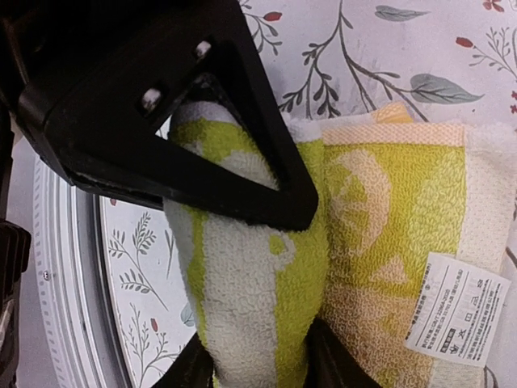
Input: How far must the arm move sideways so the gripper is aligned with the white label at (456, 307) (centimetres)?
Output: 6.4 centimetres right, approximately.
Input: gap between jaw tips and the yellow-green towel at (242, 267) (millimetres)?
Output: Around 39 millimetres to the yellow-green towel at (242, 267).
